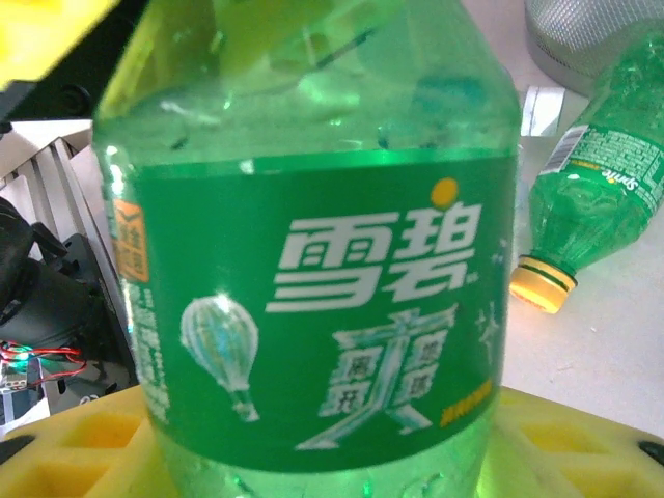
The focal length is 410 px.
Query: Less than 20 centimeters between the lens and the point at 48,386? (yes/no)
Result: no
Query: Camera distance of the point at 102,420? [centimetres] A rough figure will do.
Result: The camera is separated from the point at 102,420 by 7 centimeters.
Query: Tell me: the point at 407,414 or the point at 627,322, which is nearer the camera?
Result: Depth-wise, of the point at 407,414 and the point at 627,322, the nearer is the point at 407,414.
Query: Depth to the point at 91,341, please. [centimetres] A rough figure will do.
Result: From where the picture was taken, the point at 91,341 is about 33 centimeters away.
Query: The point at 150,446 — depth? [centimetres] A rough figure will do.
Result: Relative to the camera, the point at 150,446 sits at a depth of 6 centimeters.
Query: Would the point at 227,349 be more than 10 centimeters from the camera in this shot? (yes/no)
Result: no
Query: How far is it from the point at 627,322 over to the point at 150,446? [centimetres] A rough figure will do.
Result: The point at 150,446 lies at a distance from the point at 627,322 of about 24 centimeters.
